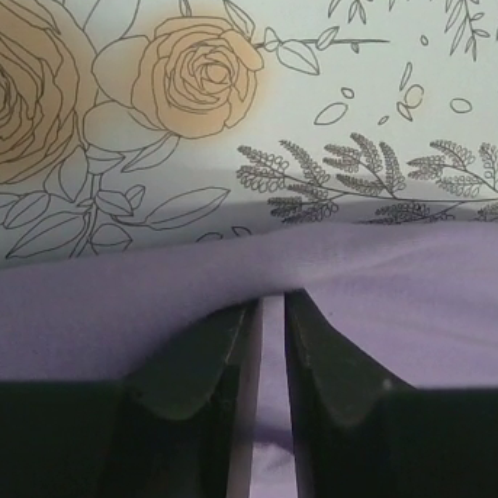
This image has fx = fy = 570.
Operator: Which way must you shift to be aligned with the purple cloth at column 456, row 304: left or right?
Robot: Should be right.
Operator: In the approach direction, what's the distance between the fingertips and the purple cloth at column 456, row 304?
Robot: 21 millimetres from the fingertips.
